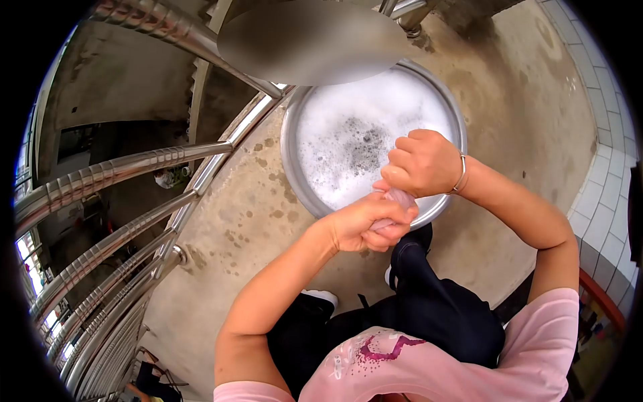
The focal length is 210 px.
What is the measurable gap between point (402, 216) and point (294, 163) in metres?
0.245

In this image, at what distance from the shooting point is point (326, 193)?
43.4cm

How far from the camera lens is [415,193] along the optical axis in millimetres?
225

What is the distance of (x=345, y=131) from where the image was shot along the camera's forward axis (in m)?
0.391

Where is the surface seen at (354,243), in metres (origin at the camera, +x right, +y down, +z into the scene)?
(0.033, 0.040, 0.270)

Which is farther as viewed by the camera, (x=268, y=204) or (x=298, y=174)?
(x=268, y=204)

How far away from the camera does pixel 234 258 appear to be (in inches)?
23.31

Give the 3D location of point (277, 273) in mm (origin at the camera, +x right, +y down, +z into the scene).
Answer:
(-68, 77, 253)

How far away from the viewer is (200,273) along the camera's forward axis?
2.031 ft

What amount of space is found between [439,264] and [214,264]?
0.741 m

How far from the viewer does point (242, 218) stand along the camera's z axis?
0.541 m

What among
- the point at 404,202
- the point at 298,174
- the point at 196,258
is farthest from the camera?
the point at 196,258

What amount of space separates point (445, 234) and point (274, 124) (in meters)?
0.566

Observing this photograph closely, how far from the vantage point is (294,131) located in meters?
0.372

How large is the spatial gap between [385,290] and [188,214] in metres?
0.596

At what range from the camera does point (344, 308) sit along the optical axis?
2.155 feet

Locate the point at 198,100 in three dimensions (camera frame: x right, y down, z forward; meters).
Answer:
(-1.320, -1.130, 1.531)

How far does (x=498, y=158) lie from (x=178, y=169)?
3363 millimetres

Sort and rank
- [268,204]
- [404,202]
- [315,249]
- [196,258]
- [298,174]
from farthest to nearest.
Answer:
[196,258]
[268,204]
[298,174]
[315,249]
[404,202]

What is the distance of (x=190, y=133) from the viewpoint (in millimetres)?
1959

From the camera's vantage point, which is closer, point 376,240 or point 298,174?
point 376,240

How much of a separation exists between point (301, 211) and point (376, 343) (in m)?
0.387
